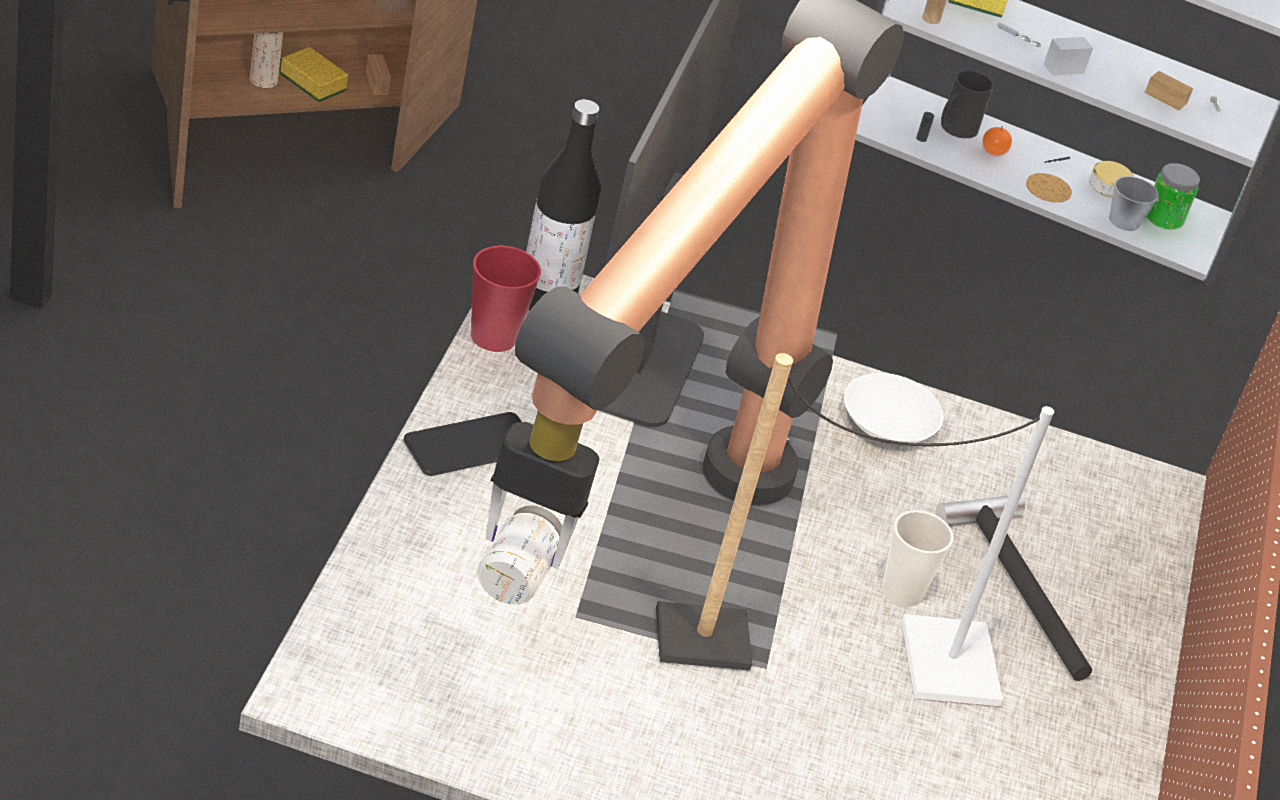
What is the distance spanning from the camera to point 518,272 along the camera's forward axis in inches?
122.56

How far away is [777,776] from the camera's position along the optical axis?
266.9 cm

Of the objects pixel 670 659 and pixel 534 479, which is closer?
pixel 534 479

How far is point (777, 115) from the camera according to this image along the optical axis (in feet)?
8.161

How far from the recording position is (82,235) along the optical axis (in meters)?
4.315

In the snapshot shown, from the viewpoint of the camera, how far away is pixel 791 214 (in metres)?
2.708

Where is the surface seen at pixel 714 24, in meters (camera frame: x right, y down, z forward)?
(0.087, -0.441, 2.920)

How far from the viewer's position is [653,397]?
309.2 cm

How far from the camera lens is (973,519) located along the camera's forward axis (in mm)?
3029

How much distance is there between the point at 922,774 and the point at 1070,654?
268 millimetres

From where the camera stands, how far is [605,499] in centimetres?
295.0

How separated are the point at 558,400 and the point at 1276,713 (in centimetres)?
196.2

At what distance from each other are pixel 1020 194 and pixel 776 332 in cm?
220.4

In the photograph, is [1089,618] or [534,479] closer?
[534,479]

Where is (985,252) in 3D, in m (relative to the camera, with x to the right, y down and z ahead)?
(0.664, -0.283, 4.784)

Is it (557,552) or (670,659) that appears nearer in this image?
(557,552)

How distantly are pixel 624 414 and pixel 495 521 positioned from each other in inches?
20.74
